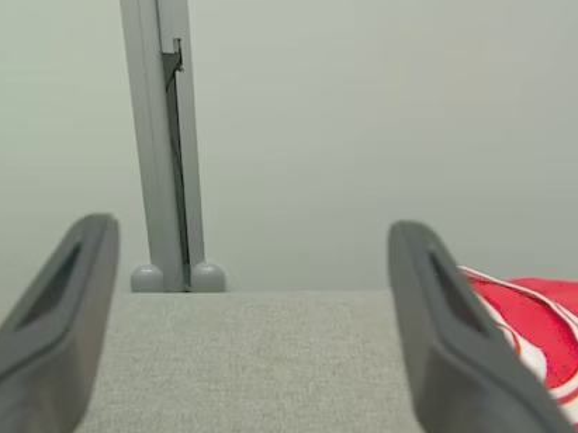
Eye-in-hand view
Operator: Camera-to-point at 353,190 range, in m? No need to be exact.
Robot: ~0.74 metres
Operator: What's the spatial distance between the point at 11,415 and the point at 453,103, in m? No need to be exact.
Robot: ~0.68 metres
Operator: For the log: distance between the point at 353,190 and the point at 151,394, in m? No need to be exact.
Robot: ~0.42 metres
